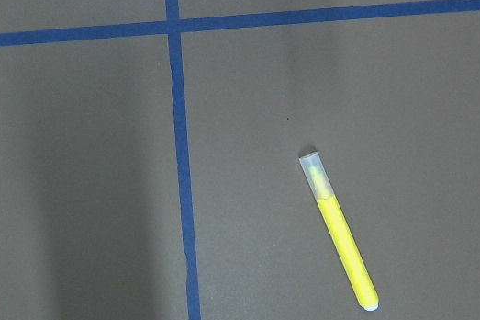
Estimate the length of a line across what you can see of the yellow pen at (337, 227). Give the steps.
Real size ≈ 14.0 cm
Opposite edges: (307, 154), (372, 310)
Apparent size = √((372 - 307)² + (310 - 154)²) = 169 px
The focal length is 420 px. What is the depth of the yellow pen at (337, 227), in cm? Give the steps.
Distance = focal length · real size / apparent size = 420 · 14.0 / 169 = 34.8 cm
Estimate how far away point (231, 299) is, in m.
0.354
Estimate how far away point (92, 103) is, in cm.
34.3
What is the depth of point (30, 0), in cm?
33.7
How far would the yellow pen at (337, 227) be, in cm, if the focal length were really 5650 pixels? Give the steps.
Distance = focal length · real size / apparent size = 5650 · 14.0 / 169 = 468.0 cm
